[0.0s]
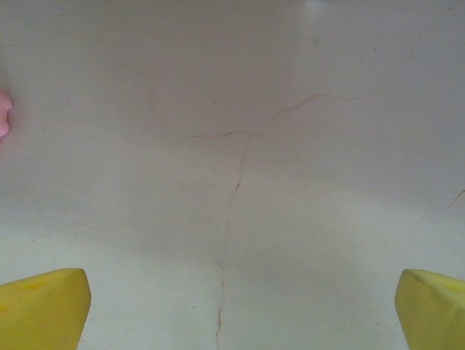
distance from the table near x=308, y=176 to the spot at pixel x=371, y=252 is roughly 55 mm
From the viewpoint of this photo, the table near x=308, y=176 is 199 mm away.
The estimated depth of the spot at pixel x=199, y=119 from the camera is 216 mm.
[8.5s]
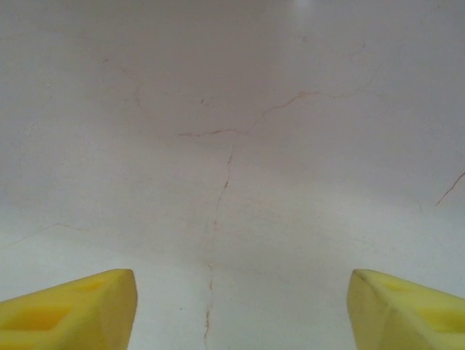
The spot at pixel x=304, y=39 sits 222 mm from the camera.
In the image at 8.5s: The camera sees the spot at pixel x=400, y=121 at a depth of 202 mm.
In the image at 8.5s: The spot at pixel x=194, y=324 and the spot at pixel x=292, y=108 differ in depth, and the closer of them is the spot at pixel x=194, y=324.
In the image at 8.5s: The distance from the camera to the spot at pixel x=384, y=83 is 210 mm.
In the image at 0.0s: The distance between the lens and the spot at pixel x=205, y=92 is 221 mm.
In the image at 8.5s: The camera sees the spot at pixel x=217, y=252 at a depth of 189 mm.
